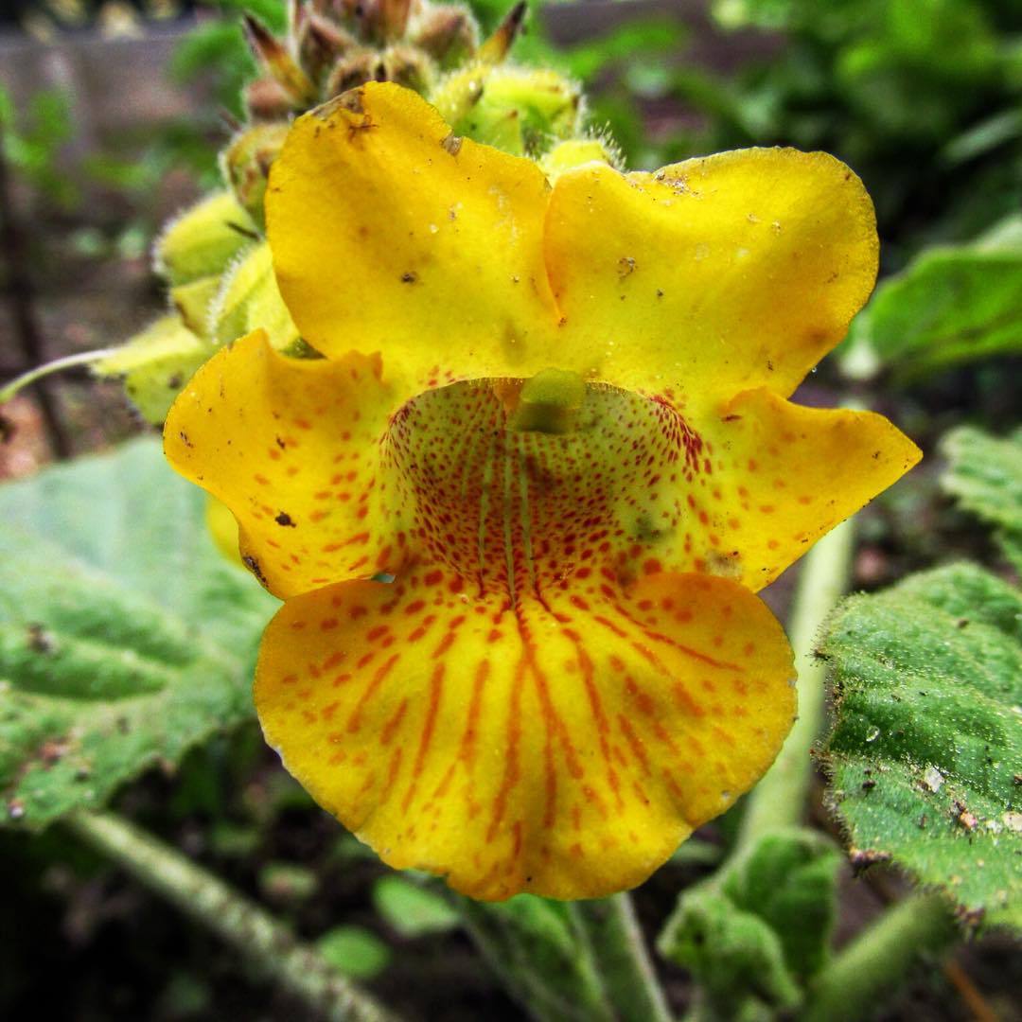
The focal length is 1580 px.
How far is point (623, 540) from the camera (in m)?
0.093
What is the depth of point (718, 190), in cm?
8.4
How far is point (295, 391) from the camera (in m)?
0.085
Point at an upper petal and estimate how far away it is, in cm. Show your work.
Position in the image: (712, 269)
Opposite edges: (555, 290), (877, 247)
Apparent span = √((877 − 555)² + (290 − 247)²) = 325 px
True span ≈ 1.8 cm
Depth = focal length × true span / apparent span = 1580 × 1.8 / 325 = 8.8 cm
